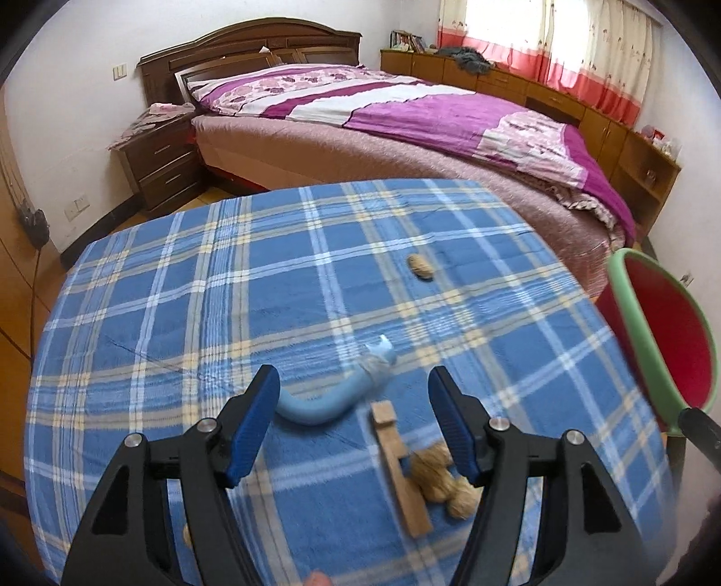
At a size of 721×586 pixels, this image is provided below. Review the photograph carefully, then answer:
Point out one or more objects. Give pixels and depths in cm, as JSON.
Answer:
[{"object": "wooden clip", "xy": [395, 469], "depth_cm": 11.5}, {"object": "bent light-blue tube", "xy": [343, 397], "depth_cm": 13.6}, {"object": "checked tablecloth", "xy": [180, 280], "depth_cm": 20.2}]

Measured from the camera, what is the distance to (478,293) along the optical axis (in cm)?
20.3

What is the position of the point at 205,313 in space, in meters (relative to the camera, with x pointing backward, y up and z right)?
(-0.182, -0.011, -0.112)

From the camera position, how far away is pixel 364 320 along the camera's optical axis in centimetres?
18.4

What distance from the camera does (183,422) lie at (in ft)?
0.426

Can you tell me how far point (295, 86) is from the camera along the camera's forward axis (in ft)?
4.138

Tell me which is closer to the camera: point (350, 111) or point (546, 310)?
point (546, 310)

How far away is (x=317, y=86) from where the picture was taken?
128.3 cm

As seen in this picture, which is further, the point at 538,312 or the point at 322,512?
the point at 538,312

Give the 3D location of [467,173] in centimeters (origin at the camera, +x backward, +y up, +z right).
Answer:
(-59.7, 30.7, 27.2)

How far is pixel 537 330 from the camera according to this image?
0.180 metres

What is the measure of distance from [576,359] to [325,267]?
21.5 centimetres

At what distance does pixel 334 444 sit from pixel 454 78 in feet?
10.594

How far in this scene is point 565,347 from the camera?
0.558ft

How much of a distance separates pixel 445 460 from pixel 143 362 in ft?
0.666

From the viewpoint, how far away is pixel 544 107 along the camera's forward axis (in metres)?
1.734
